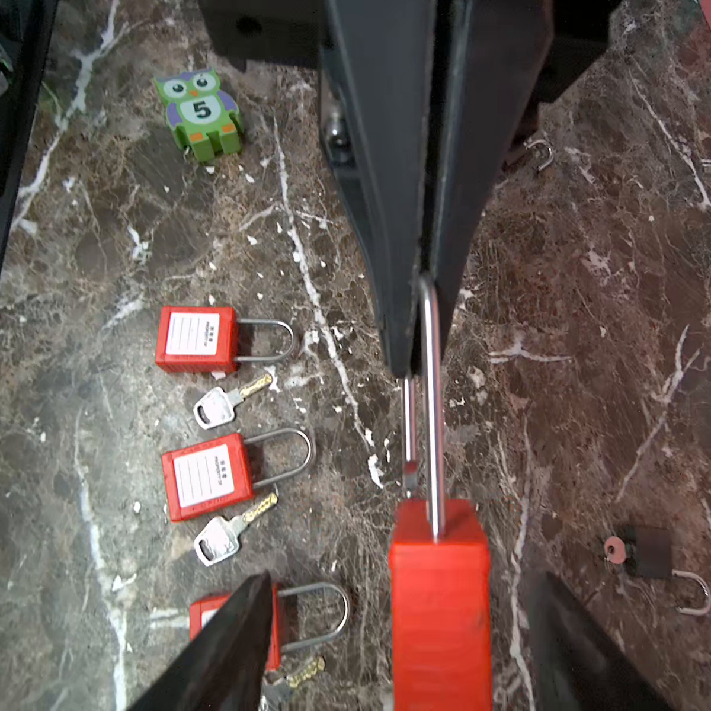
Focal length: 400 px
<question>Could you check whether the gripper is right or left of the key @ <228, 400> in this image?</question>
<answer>Right.</answer>
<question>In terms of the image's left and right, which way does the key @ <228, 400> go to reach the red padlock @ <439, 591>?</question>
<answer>Right.</answer>
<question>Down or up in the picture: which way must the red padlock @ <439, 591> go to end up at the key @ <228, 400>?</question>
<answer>Up.</answer>
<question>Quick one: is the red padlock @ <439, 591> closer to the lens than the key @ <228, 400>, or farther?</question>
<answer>Closer.</answer>
